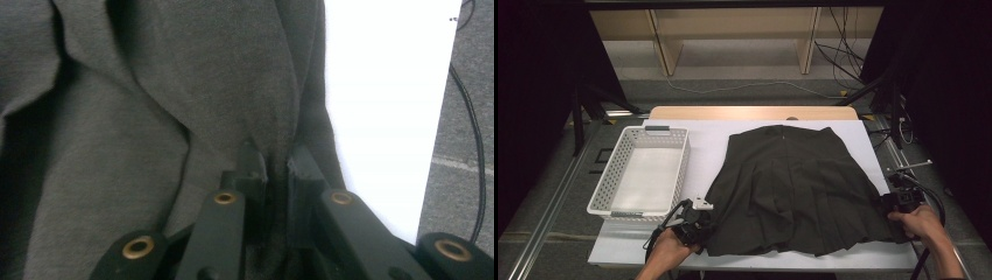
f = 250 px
Q1. Which of point <334, 24> and the cloth at <274, 145> is the camera farther from?
A1. point <334, 24>

Q2. How far into the scene is point <258, 143>, counting from the camera? Spell it out.
A2. four inches

Q3. Of the two, point <248, 69> and point <406, 83>, which one is farther back?
A3. point <406, 83>

Q4. Find the distance between point <377, 11> and the camera. Spell it out.
A4. five inches

